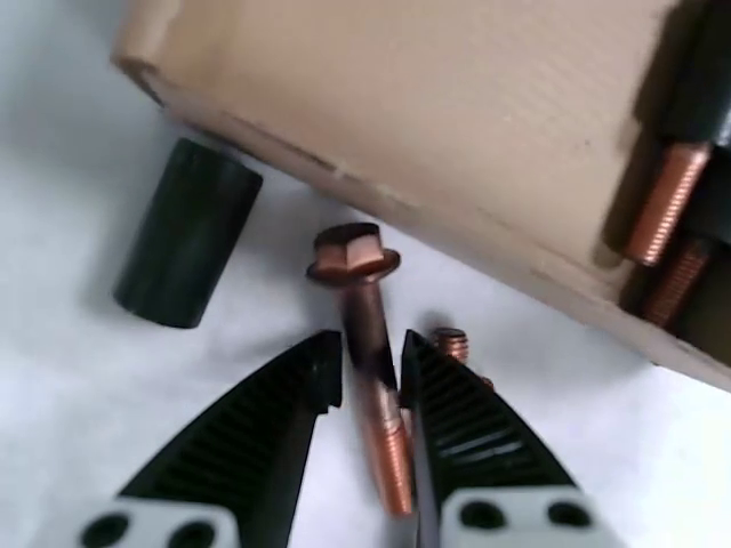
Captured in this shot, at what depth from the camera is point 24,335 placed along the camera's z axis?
0.339ft

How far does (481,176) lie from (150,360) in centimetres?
8.4

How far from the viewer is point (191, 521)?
0.242 feet

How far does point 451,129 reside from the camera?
117 mm

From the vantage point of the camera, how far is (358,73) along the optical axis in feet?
0.36

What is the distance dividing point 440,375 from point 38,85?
9.5 cm

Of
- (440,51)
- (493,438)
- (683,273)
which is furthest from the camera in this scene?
(683,273)

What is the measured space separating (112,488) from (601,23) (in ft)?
0.50

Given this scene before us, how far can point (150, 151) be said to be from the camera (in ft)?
0.34

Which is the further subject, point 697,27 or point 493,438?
point 697,27

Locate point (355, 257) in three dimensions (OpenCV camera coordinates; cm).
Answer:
(0.0, -0.2, 10.5)

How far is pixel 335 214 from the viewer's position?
114 mm

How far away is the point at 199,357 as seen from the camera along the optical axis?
0.11 meters

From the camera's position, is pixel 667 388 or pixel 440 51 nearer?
pixel 440 51

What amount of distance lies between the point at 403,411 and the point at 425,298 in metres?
0.03

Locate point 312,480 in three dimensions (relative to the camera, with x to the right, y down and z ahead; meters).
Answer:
(-0.011, 0.051, 0.126)

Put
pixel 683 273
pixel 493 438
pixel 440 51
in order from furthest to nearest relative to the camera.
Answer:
1. pixel 683 273
2. pixel 440 51
3. pixel 493 438

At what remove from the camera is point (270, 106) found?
107 mm

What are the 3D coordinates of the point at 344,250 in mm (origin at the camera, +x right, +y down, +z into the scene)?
(-2, -4, 105)

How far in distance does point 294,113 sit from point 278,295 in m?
0.04

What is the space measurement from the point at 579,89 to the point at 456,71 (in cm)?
3.2

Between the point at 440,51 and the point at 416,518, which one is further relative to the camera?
the point at 416,518

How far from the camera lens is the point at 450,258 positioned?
12.3 centimetres
